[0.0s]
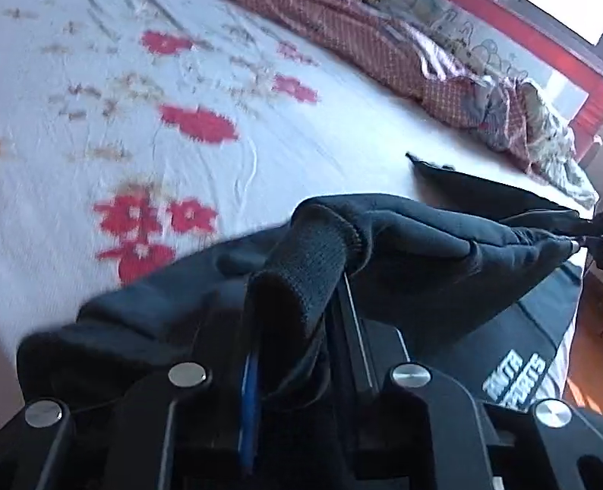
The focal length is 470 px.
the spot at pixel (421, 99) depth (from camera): 1064 millimeters
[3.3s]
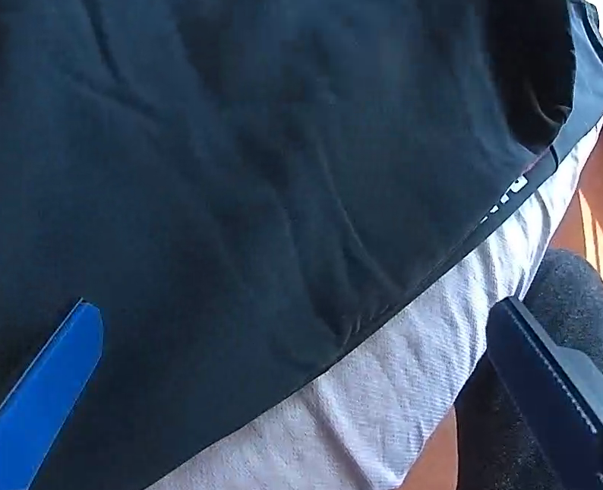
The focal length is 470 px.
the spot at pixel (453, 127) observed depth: 252 millimeters
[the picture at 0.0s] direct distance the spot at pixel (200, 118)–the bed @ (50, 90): 178 millimeters
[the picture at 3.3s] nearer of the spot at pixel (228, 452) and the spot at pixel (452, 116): The spot at pixel (228, 452)
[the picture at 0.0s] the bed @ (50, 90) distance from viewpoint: 407 millimeters
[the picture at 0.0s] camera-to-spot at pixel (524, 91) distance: 1079 millimeters
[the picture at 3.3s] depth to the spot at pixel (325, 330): 178 millimeters
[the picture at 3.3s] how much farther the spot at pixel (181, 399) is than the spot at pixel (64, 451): 22 millimeters
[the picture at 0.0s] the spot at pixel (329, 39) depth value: 1086 millimeters
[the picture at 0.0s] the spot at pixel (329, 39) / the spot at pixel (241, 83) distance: 530 millimeters
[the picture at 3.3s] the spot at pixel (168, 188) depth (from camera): 159 millimeters
